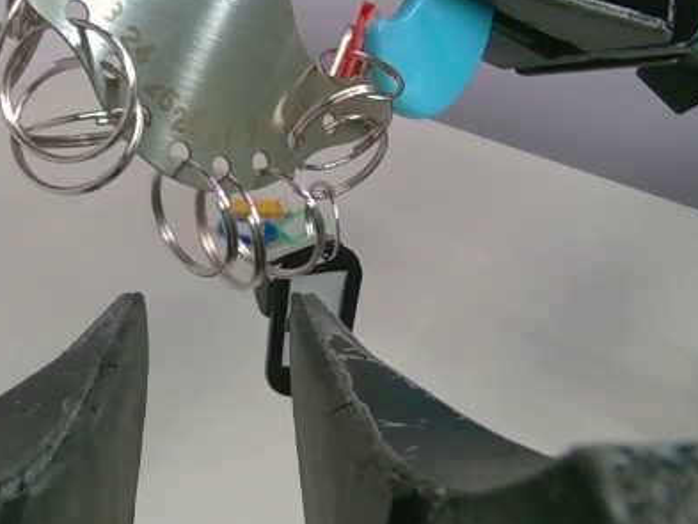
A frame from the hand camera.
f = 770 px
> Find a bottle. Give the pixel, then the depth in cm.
I'd need a view that shows the bottle, and this one doesn't.
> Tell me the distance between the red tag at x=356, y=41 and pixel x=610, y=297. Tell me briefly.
The red tag at x=356, y=41 and pixel x=610, y=297 sit about 48.0 centimetres from each other.
